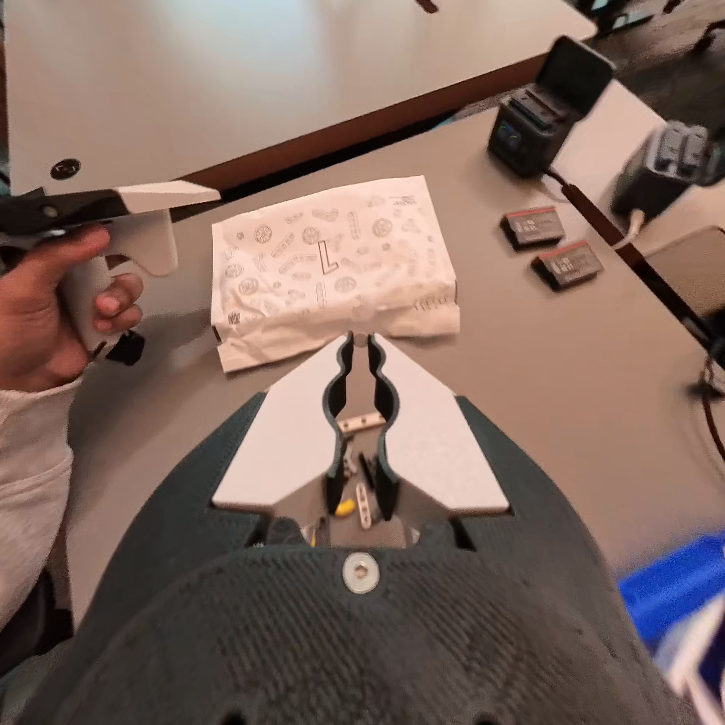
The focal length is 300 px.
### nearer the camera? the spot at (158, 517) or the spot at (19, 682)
the spot at (158, 517)

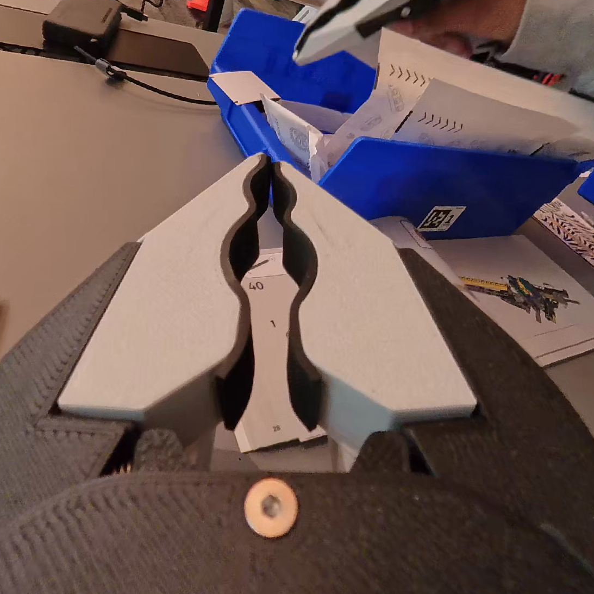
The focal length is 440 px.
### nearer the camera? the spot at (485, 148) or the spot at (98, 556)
the spot at (98, 556)

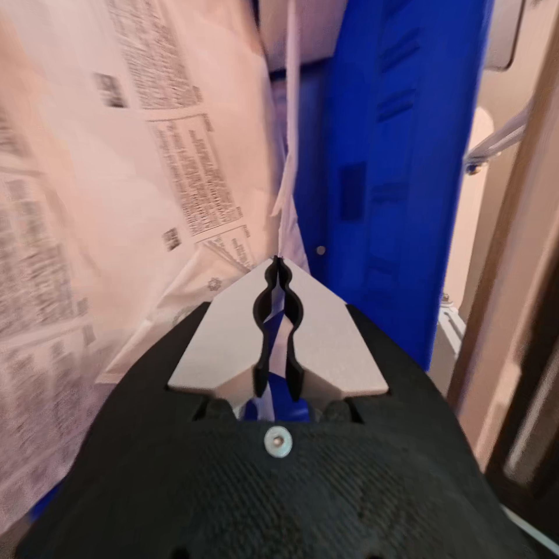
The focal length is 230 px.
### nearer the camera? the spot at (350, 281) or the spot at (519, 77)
the spot at (350, 281)

